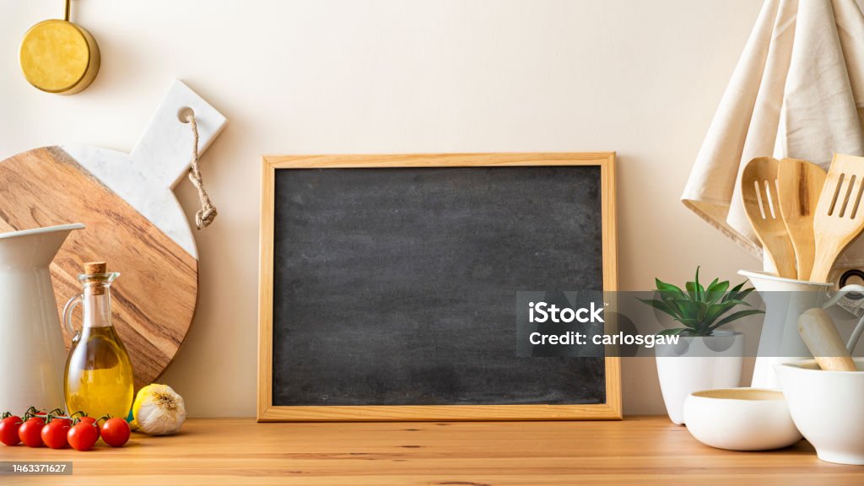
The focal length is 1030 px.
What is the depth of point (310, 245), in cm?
123.7
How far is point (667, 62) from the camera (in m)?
1.253
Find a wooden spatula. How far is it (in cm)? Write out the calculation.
Position in the image: (767, 213)
Edges: (753, 159), (785, 278)
Size in the image = √((785 − 753)² + (278 − 159)²) = 123 px
True size ≈ 13.5 cm
Depth = focal length × true size / size in the image = 1030 × 13.5 / 123 = 113.0 cm
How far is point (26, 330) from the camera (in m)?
1.121
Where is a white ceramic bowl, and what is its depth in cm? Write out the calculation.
Position in the image: (741, 418)
Edges: (684, 413), (797, 429)
Size in the image = √((797 − 684)² + (429 − 413)²) = 114 px
True size ≈ 11.4 cm
Depth = focal length × true size / size in the image = 1030 × 11.4 / 114 = 103.0 cm
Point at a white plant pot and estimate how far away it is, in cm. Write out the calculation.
Position in the image: (698, 368)
Edges: (661, 390), (743, 340)
Size in the image = √((743 − 661)² + (390 − 340)²) = 96 px
True size ≈ 10.6 cm
Depth = focal length × true size / size in the image = 1030 × 10.6 / 96 = 113.7 cm
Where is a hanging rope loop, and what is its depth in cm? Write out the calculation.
Position in the image: (198, 181)
Edges: (189, 110), (207, 227)
Size in the image = √((207 − 189)² + (227 − 110)²) = 118 px
True size ≈ 14.0 cm
Depth = focal length × true size / size in the image = 1030 × 14.0 / 118 = 122.2 cm
